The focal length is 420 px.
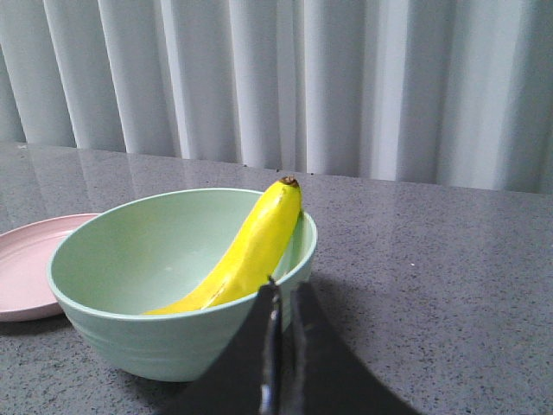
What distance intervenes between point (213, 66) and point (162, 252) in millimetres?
453

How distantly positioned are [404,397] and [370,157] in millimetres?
467

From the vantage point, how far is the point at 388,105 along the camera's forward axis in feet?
2.142

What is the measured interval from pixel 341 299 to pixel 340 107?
38.2 cm

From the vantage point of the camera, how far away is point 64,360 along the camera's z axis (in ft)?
1.124

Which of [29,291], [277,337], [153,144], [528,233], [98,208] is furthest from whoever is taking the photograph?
[153,144]

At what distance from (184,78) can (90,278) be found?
52.3 cm

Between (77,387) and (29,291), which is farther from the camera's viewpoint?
(29,291)

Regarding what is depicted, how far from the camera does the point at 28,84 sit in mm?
925

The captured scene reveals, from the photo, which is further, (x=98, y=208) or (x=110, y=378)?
(x=98, y=208)

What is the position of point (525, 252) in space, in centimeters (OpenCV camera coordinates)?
(26.9, 5.8, 46.7)

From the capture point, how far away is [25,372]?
33.2 centimetres

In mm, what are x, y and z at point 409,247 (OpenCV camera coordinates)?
(148, 56, 487)

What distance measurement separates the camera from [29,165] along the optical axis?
2.850 ft

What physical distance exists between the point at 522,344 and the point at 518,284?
0.298 feet

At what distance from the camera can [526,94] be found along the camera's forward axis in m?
0.578

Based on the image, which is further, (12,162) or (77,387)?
(12,162)

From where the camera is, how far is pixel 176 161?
848 mm

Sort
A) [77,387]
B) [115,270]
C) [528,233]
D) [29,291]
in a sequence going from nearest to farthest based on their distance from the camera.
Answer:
[77,387], [115,270], [29,291], [528,233]

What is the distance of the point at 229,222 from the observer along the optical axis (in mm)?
414

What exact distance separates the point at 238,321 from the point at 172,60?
0.636m

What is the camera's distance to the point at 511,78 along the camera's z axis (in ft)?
1.879

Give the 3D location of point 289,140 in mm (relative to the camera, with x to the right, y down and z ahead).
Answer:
(16, -105, 763)
